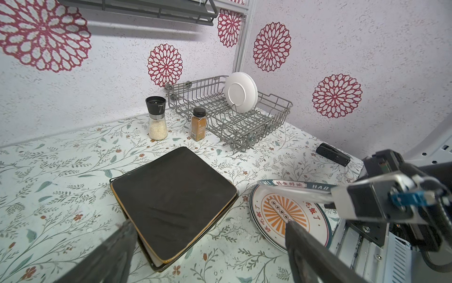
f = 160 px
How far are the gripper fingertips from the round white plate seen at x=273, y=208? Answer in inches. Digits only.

13.7

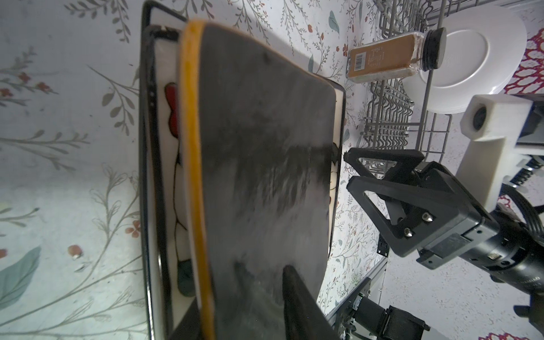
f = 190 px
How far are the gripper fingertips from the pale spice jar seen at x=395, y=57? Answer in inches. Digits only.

12.0

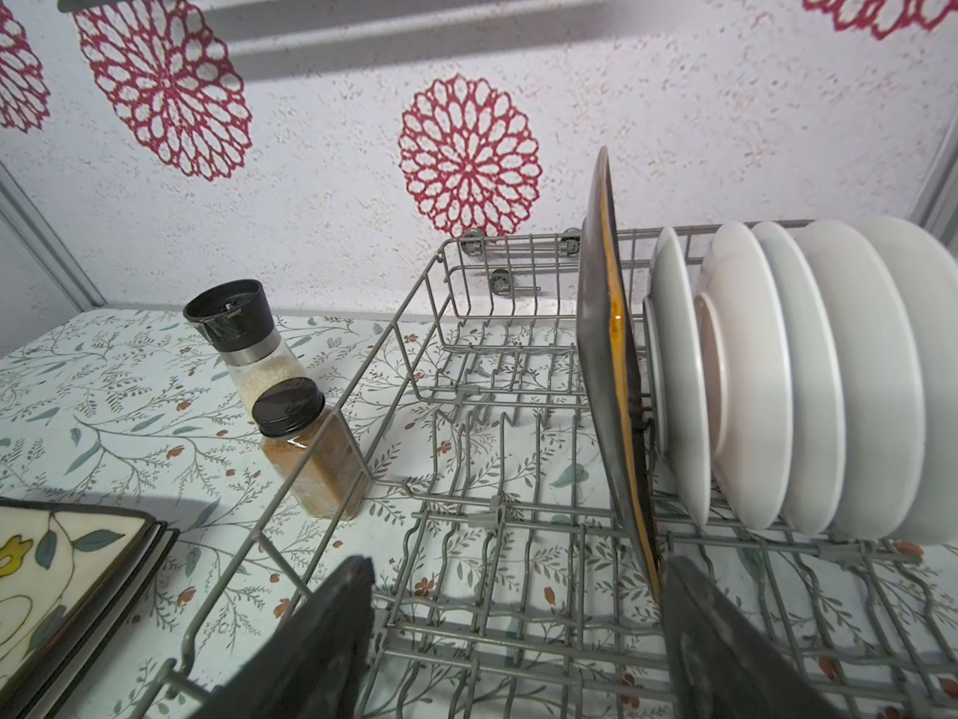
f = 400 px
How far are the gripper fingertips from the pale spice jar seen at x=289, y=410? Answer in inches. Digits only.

8.9

